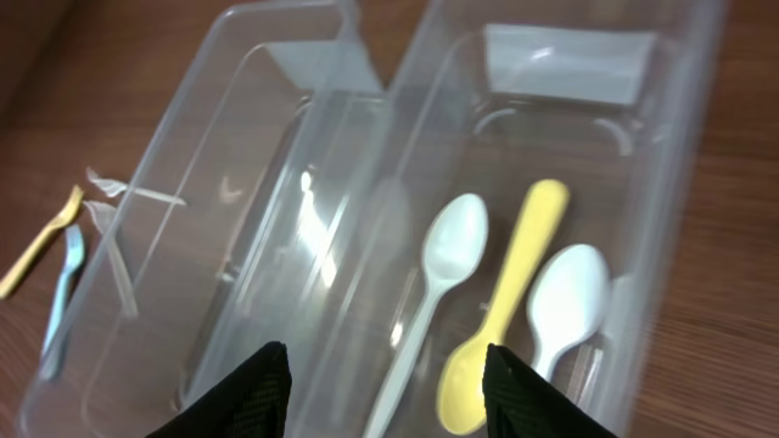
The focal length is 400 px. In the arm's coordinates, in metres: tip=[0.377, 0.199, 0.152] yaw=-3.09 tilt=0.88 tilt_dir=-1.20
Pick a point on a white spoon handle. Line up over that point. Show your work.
White spoon handle: at (402, 369)
Going straight down, the gripper lands at: (482, 373)
Offset right in the image ~ -0.052 m
Offset up in the image ~ 0.003 m
Image right, in the arm's axes = (cos(yaw), sin(yaw)) = (cos(-3.09), sin(-3.09)) = (-0.999, -0.052)
Image up, in the arm's axes = (-sin(yaw), cos(yaw)) = (0.052, -0.999)
Move = offset right * image right + offset up * image up = -0.052 * (-0.999, -0.052) + 0.003 * (0.052, -0.999) = (0.052, 0.000) m
New position = tip + move = (0.377, 0.199) + (0.052, 0.000) = (0.429, 0.199) m
Distance to move = sqrt(0.052**2 + 0.000**2) = 0.052 m
Lined up before moving (within 0.02 m)? 0.052 >= 0.02, so no
